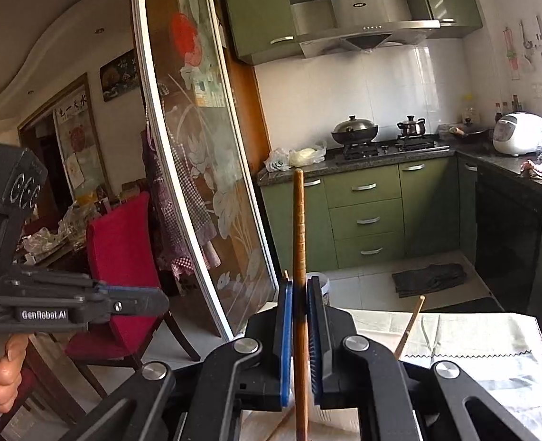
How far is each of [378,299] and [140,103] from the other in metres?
2.582

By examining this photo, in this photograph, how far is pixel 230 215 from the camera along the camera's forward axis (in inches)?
57.41

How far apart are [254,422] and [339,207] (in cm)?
155.2

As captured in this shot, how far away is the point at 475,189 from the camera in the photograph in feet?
4.313

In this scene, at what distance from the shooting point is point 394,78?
1.909m

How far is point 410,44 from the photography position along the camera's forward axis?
69.90 inches

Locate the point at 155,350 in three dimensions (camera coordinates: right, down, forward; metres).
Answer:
(-0.763, 0.836, 1.664)

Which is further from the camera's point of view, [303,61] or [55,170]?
[55,170]

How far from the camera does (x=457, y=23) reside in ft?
4.363

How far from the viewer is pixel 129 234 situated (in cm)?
110.0

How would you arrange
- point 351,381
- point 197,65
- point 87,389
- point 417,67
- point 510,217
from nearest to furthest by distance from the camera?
point 351,381, point 510,217, point 197,65, point 87,389, point 417,67

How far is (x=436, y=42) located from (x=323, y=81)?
1.006 metres

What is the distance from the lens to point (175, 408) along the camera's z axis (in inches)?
2.68

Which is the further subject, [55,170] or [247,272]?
[55,170]

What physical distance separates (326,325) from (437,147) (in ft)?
6.289

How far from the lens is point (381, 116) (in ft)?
6.661

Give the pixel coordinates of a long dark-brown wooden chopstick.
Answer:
(299, 236)

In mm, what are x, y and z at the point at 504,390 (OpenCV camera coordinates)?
(335, 254, 269)
